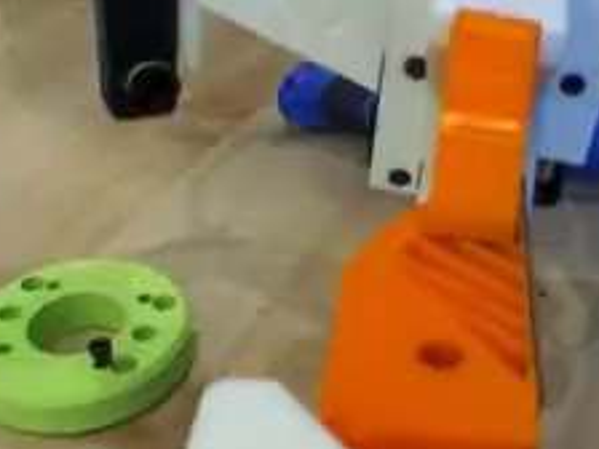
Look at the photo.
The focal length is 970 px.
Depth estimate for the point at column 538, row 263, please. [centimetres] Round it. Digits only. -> 46
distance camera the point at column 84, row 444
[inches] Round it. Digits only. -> 15
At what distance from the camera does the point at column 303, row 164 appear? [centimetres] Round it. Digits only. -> 54
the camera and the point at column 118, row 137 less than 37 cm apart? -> No.
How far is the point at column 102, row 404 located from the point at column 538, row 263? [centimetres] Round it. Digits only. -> 21
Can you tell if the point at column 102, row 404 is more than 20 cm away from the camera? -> Yes.
